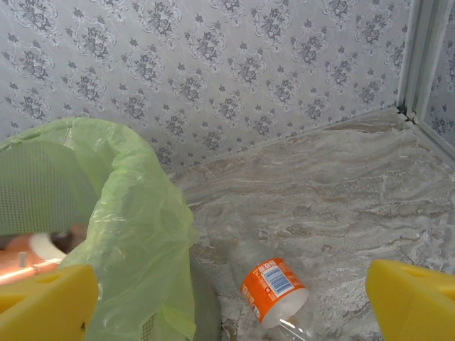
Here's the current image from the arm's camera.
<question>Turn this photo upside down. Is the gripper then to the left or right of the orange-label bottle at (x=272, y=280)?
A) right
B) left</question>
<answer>A)</answer>
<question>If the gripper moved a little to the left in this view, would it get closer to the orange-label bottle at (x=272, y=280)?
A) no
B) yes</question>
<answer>A)</answer>
